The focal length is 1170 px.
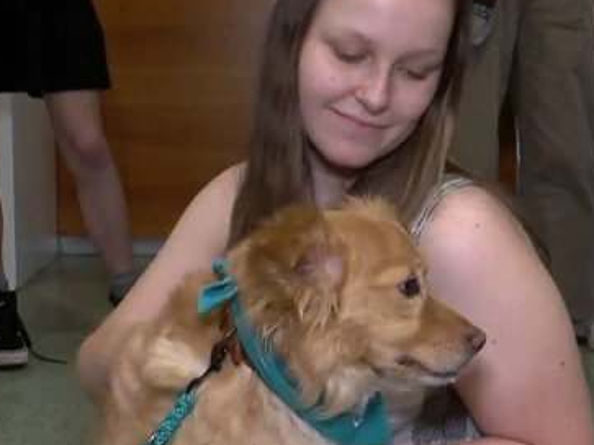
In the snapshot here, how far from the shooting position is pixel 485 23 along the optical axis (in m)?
2.95

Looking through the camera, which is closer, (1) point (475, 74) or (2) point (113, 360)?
(2) point (113, 360)

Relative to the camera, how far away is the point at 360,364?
1153mm

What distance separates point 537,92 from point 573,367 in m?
1.97

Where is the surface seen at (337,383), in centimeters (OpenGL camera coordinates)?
(4, -16, -115)

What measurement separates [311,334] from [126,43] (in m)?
3.28

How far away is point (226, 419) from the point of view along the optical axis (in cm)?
112

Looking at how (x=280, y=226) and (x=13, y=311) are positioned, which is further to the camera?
(x=13, y=311)

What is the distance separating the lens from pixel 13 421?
2.48 meters

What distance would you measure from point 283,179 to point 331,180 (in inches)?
2.9

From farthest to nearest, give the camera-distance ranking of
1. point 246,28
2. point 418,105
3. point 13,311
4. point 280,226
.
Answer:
point 246,28
point 13,311
point 418,105
point 280,226

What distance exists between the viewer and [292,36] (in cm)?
136

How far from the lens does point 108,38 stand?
4.26 metres

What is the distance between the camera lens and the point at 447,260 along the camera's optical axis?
1.26 meters

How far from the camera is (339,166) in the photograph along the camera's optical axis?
4.47ft

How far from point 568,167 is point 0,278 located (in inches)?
60.2

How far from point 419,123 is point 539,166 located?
1.96 meters

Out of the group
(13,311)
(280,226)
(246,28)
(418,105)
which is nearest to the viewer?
(280,226)

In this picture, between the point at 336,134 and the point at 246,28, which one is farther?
the point at 246,28

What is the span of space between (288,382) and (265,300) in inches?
3.4

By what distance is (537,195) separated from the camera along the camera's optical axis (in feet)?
10.7

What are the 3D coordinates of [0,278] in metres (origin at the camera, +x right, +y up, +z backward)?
(-0.76, -0.14, -2.97)

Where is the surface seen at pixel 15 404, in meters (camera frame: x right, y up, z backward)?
(-0.63, -0.41, -2.59)
